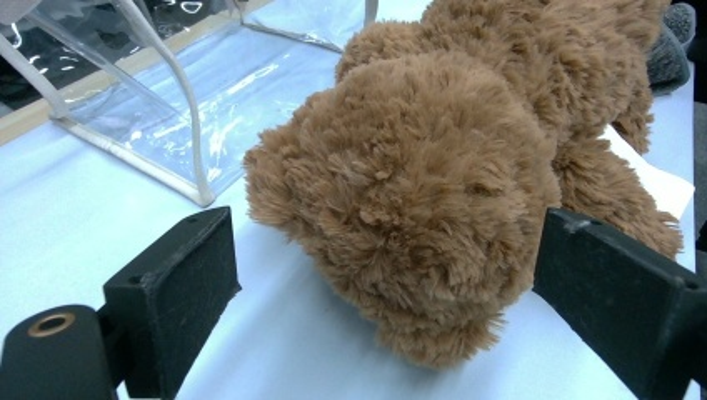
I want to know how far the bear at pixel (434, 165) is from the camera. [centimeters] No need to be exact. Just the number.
13
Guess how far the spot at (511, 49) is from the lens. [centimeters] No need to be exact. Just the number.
17
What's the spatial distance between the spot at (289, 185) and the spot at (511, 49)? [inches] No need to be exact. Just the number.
5
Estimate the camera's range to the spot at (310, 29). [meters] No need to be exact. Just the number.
0.43
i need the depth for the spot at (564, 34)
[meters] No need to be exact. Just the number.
0.17
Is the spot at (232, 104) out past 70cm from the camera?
No.
